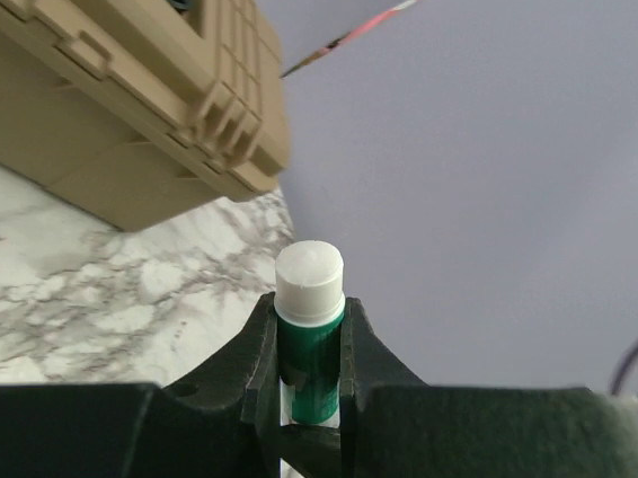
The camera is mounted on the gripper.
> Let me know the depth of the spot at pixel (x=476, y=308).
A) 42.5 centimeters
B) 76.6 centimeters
B
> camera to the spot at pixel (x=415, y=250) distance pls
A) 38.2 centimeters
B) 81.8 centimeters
B
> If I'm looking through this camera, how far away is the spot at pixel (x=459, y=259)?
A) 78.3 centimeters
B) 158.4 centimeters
A
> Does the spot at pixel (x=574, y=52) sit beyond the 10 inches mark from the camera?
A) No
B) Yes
B
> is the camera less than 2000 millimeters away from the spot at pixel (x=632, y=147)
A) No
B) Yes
B
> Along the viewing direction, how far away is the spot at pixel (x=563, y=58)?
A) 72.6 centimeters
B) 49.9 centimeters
A
